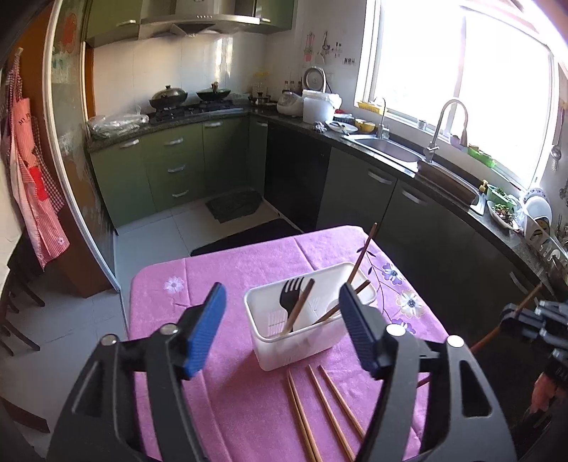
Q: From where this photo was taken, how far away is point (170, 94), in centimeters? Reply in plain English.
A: The range from the camera to point (170, 94) is 123.3 cm.
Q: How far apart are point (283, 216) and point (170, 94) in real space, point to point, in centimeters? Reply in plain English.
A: Measured in 3D, the distance from point (283, 216) to point (170, 94) is 134.9 cm.
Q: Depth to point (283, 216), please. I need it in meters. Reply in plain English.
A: Looking through the camera, point (283, 216) is about 1.763 m away.
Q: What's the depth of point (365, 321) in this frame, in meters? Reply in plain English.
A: The range from the camera to point (365, 321) is 0.084 m.
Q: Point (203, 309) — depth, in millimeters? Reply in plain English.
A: The estimated depth of point (203, 309) from the camera is 91 mm.
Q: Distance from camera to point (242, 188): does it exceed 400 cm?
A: no
